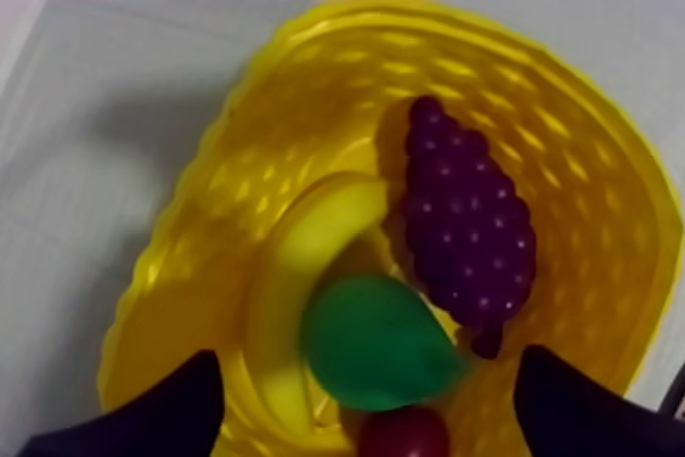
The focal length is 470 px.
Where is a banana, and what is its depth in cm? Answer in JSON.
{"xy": [298, 261], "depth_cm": 23.2}
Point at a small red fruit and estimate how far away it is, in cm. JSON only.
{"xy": [405, 433], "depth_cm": 22.0}
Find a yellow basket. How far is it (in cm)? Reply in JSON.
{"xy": [583, 158], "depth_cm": 19.8}
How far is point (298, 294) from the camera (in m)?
0.231
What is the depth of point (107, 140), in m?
0.283
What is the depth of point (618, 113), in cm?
17.7
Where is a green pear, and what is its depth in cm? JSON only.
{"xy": [372, 343], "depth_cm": 20.2}
